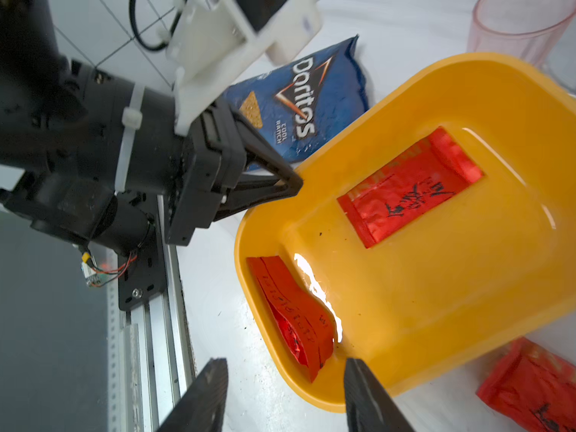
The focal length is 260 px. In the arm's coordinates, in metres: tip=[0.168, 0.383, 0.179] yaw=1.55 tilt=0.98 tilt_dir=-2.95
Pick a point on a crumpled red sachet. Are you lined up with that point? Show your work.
Crumpled red sachet: pixel (297, 315)
Where the gripper would land, going straight down: (339, 372)
Gap right in the image ~ -0.030 m
Gap up in the image ~ 0.041 m
Image right, in the arm's axes = (cos(yaw), sin(yaw)) = (cos(1.55), sin(1.55)) = (0.021, 1.000)
Image up, in the arm's axes = (-sin(yaw), cos(yaw)) = (-1.000, 0.021)
Move = gap right * image right + gap up * image up = -0.030 * (0.021, 1.000) + 0.041 * (-1.000, 0.021) = (-0.042, -0.029) m
New position = tip + move = (0.168, 0.383) + (-0.042, -0.029) = (0.126, 0.354) m
Distance to move = sqrt((-0.042)**2 + (-0.029)**2) = 0.051 m
Lined up (within 0.02 m)? 0.051 >= 0.02, so no
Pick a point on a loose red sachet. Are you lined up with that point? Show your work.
Loose red sachet: pixel (561, 406)
Where the gripper would land, going straight down: (339, 372)
Gap right in the image ~ 0.142 m
Gap up in the image ~ -0.017 m
Image right, in the arm's axes = (cos(yaw), sin(yaw)) = (cos(1.55), sin(1.55)) = (0.021, 1.000)
Image up, in the arm's axes = (-sin(yaw), cos(yaw)) = (-1.000, 0.021)
Move = gap right * image right + gap up * image up = 0.142 * (0.021, 1.000) + (-0.017) * (-1.000, 0.021) = (0.020, 0.142) m
New position = tip + move = (0.168, 0.383) + (0.020, 0.142) = (0.188, 0.525) m
Distance to move = sqrt(0.020**2 + 0.142**2) = 0.143 m
Lined up (within 0.02 m)? 0.143 >= 0.02, so no
